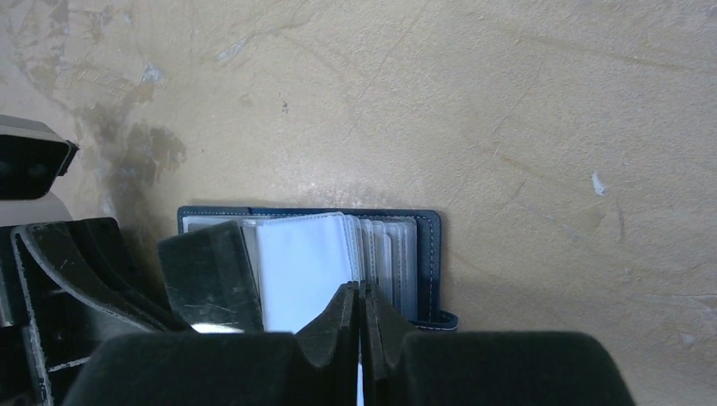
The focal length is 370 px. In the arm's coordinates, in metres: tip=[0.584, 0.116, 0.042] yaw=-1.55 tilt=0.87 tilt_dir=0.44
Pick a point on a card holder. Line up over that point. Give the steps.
Card holder: at (434, 319)
Spot straight below the gripper: (383, 286)
Error right in the image: about 0.024 m
Error up in the image: about -0.012 m
Image right, in the arm's axes = (cos(yaw), sin(yaw)) = (cos(-1.55), sin(-1.55)) = (0.021, -1.000)
Image up, in the arm's axes = (-sin(yaw), cos(yaw)) = (1.000, 0.021)
Move = error right * image right + error up * image up = 0.024 * (0.021, -1.000) + (-0.012) * (1.000, 0.021) = (-0.011, -0.024) m
New position = tip + move = (0.584, 0.116) + (-0.011, -0.024) = (0.573, 0.092) m
Distance to move = sqrt((-0.011)^2 + (-0.024)^2) = 0.026 m
Lined up to begin with (within 0.02 m)? 0.026 >= 0.02, so no
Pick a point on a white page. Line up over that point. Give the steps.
White page: at (302, 244)
Spot straight below the gripper: (383, 286)
Error right in the image: about -0.037 m
Error up in the image: about 0.019 m
Image right, in the arm's axes = (cos(yaw), sin(yaw)) = (cos(-1.55), sin(-1.55)) = (0.021, -1.000)
Image up, in the arm's axes = (-sin(yaw), cos(yaw)) = (1.000, 0.021)
Move = error right * image right + error up * image up = -0.037 * (0.021, -1.000) + 0.019 * (1.000, 0.021) = (0.018, 0.037) m
New position = tip + move = (0.584, 0.116) + (0.018, 0.037) = (0.602, 0.153) m
Distance to move = sqrt(0.018^2 + 0.037^2) = 0.041 m
Lined up to begin with (within 0.02 m)? 0.041 >= 0.02, so no
